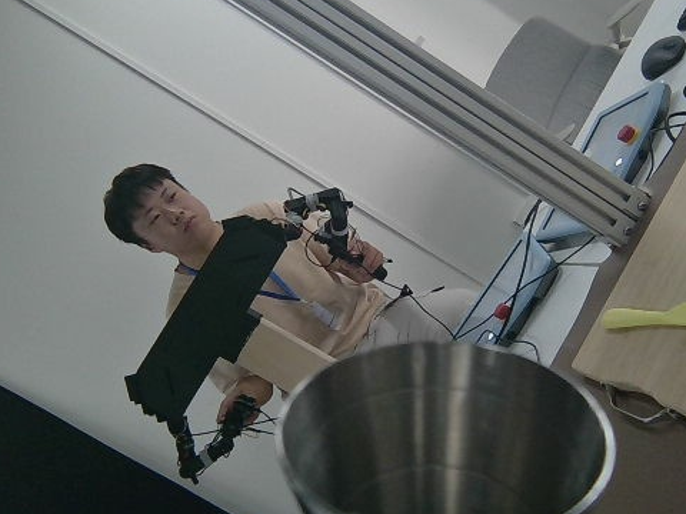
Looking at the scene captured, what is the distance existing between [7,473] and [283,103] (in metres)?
1.673

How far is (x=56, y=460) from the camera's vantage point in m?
2.397

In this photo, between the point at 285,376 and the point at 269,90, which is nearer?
the point at 285,376

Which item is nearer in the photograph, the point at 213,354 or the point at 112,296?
the point at 213,354

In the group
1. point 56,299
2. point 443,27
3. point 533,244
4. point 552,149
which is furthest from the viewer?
point 443,27

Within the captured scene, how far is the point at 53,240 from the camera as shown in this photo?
250.8 centimetres

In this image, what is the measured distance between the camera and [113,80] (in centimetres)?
257.4

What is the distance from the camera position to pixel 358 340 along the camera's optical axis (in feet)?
5.813

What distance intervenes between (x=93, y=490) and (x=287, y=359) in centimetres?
147.0

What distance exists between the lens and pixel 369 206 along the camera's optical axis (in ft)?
8.763

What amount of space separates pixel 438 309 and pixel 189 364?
58.2cm

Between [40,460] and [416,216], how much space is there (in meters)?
1.652

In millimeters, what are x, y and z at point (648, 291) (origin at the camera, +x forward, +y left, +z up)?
(597, -280, -32)

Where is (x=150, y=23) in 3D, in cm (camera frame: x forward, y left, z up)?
(260.2, 73.9, 90.2)

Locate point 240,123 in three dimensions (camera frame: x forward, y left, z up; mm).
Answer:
(2622, 398, 523)

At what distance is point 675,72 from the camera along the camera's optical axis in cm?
114.6

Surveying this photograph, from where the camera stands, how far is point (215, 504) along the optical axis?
247.9cm

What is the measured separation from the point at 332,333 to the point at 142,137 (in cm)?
126.0

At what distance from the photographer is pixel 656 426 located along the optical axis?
512mm

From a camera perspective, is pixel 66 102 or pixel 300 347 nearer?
pixel 300 347

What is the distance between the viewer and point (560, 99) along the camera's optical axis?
227.4 cm

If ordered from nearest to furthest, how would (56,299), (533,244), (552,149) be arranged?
(552,149) < (533,244) < (56,299)

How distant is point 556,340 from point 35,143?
7.189 ft
